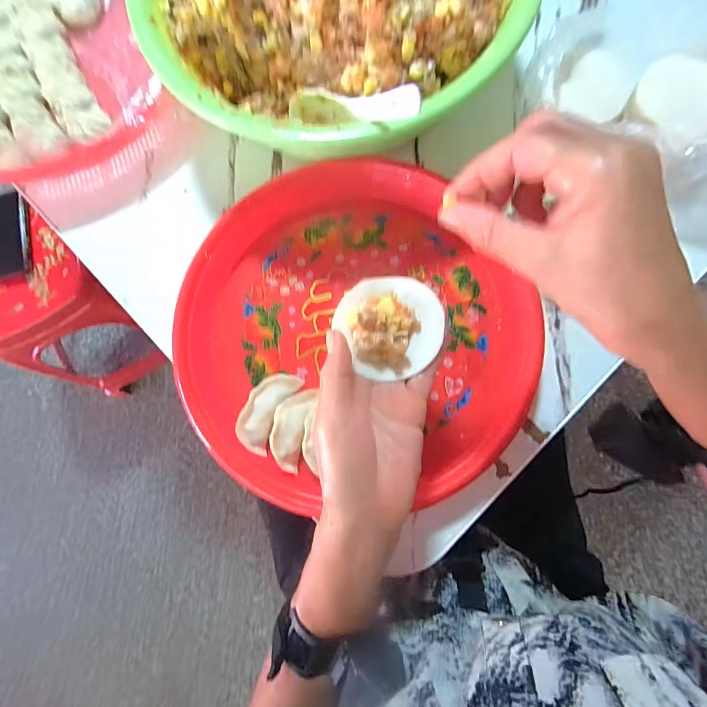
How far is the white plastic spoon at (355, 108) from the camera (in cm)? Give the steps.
Opposite edges: (288, 108), (422, 101)
True span across the view ~ 10.5 cm
Apparent span = sqrt((422 - 288)**2 + (108 - 101)**2) = 134 px
Focal length ~ 390 px
Distance from the camera = focal length * true span / apparent span = 390 * 10.5 / 134 = 30.6 cm
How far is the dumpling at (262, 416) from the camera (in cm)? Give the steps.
Opposite edges: (285, 373), (245, 448)
True span across the view ~ 7.6 cm
Apparent span = sqrt((285 - 245)**2 + (448 - 373)**2) = 85 px
Distance from the camera = focal length * true span / apparent span = 390 * 7.6 / 85 = 34.9 cm
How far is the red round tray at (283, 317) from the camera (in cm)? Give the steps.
Opposite edges: (171, 338), (544, 338)
True span across the view ~ 34.1 cm
Apparent span = 544 - 171 = 373 px
Distance from the camera = focal length * true span / apparent span = 390 * 34.1 / 373 = 35.7 cm
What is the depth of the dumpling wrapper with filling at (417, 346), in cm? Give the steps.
Opposite edges: (331, 329), (445, 329)
True span across the view ~ 7.8 cm
Apparent span = 445 - 331 = 114 px
Distance from the camera = focal length * true span / apparent span = 390 * 7.8 / 114 = 26.7 cm
